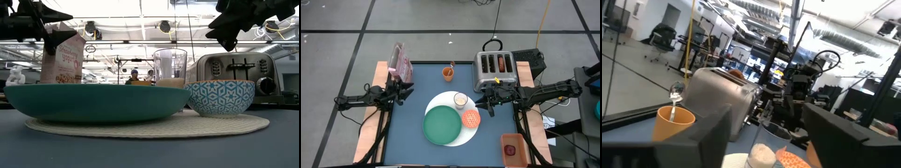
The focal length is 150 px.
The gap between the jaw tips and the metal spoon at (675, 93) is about 321 mm.
